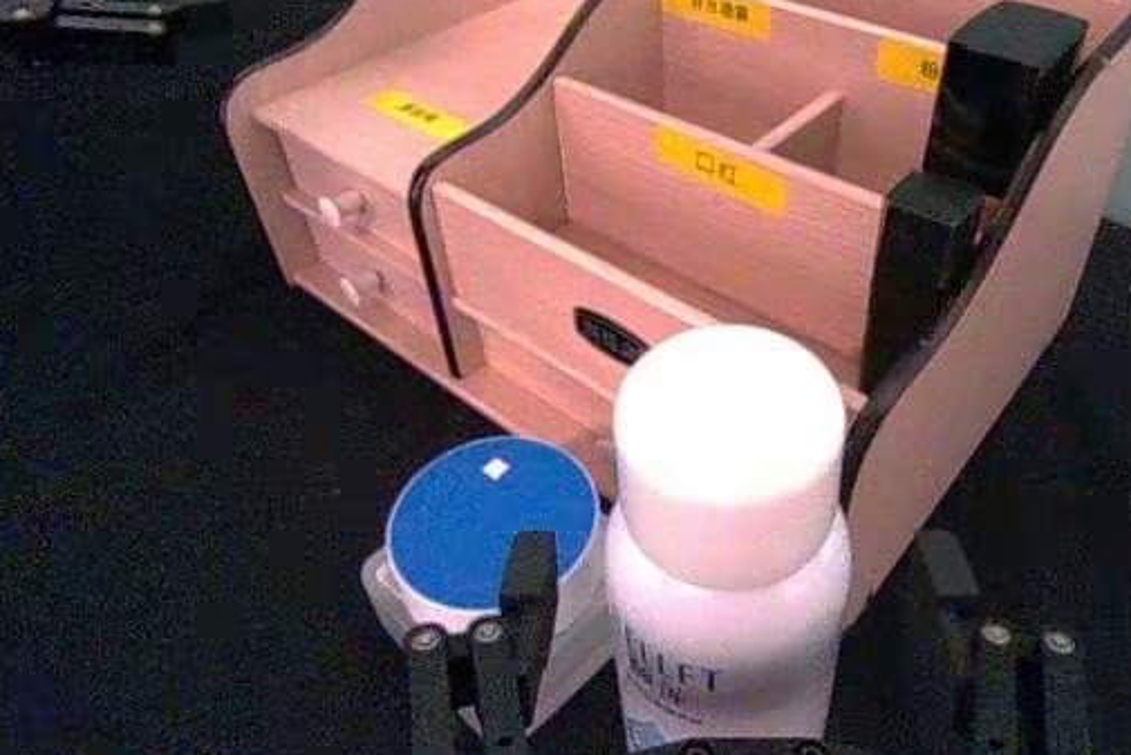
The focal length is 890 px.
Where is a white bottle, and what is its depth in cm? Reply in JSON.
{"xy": [726, 547], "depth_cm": 12.8}
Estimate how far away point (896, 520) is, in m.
0.250
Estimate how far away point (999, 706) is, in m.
0.123
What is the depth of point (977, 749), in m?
0.118
